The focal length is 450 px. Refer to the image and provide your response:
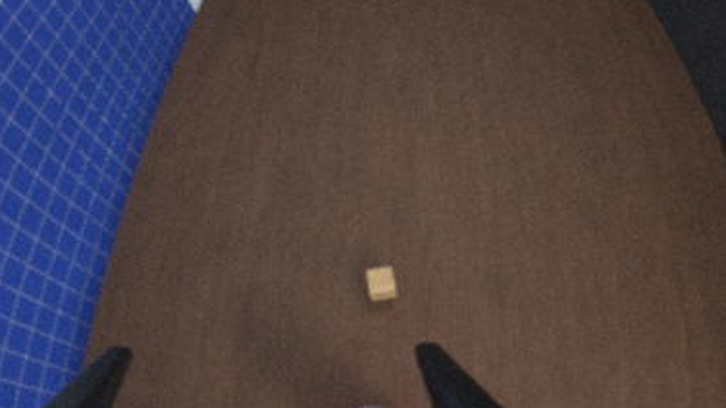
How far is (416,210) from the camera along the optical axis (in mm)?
570

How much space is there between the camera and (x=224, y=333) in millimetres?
532

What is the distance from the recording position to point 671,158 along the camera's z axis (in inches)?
21.04

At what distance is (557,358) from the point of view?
452 mm

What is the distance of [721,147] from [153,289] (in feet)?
2.778

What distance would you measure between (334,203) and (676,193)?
46.8 cm

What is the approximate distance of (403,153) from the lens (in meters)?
0.616

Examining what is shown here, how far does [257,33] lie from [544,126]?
54.6 centimetres

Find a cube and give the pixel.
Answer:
[382,283]

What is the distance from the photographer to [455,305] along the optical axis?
1.653 feet

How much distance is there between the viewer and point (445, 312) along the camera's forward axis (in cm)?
50.2

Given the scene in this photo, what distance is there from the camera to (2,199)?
48.5 centimetres

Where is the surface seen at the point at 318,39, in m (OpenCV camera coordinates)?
(-0.074, -0.291, 0.765)

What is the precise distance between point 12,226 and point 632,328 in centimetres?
80.8

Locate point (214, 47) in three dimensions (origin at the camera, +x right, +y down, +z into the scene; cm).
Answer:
(-28.5, -30.8, 81.6)
